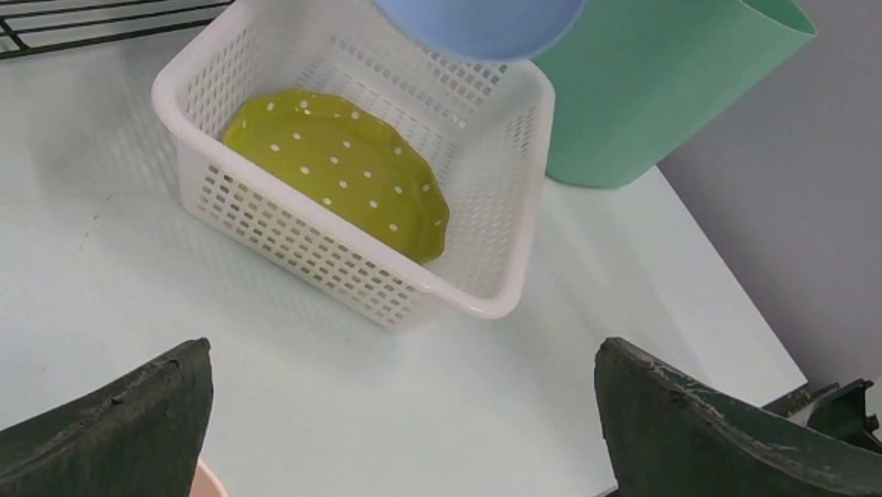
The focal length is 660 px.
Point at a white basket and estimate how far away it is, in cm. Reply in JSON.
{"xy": [303, 35], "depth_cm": 61.9}
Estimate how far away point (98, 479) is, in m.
0.094
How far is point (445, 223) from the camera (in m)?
0.572
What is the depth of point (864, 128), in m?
0.765
